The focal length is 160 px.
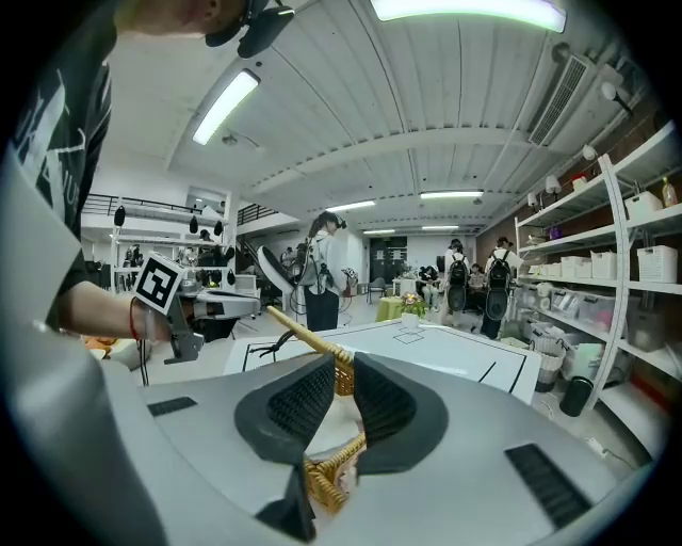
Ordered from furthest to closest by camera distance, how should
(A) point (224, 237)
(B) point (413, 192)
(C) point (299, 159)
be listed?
(B) point (413, 192), (A) point (224, 237), (C) point (299, 159)

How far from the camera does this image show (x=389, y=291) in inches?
171.64

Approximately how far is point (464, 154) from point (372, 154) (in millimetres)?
1523

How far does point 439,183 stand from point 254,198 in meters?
4.393

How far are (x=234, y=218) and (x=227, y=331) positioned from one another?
374.0 centimetres

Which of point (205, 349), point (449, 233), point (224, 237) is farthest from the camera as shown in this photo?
point (449, 233)

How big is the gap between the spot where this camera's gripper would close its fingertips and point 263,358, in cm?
39.9

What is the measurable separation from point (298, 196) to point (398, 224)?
319.9 centimetres

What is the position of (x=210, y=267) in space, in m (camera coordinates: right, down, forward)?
(-2.317, -0.123, 2.313)

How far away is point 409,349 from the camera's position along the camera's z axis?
1.524ft

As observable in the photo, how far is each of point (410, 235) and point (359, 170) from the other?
3088 mm

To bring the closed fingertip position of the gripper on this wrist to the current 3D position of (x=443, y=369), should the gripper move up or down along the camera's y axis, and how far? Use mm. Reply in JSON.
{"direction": "down", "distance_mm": 193}

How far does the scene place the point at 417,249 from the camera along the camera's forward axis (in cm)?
505.0

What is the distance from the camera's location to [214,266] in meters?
2.476

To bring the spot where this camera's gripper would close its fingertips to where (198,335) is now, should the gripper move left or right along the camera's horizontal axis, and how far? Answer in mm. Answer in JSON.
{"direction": "left", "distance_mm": 226}

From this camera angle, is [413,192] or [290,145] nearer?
[290,145]

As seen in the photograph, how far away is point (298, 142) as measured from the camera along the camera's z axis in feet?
6.595

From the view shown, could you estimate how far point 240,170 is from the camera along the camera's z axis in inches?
99.98

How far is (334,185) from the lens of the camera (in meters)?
3.354

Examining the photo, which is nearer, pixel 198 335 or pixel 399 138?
pixel 198 335

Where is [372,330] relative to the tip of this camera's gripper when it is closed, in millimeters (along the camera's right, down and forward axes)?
(119, 172, 516)

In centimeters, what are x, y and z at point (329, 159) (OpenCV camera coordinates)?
(-24.1, -189.0, 231.6)

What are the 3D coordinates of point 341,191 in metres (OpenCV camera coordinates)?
(-0.071, -2.017, 3.663)

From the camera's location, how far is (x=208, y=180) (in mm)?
2438

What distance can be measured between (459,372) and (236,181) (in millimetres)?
4444

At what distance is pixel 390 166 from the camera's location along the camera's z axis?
2598 millimetres
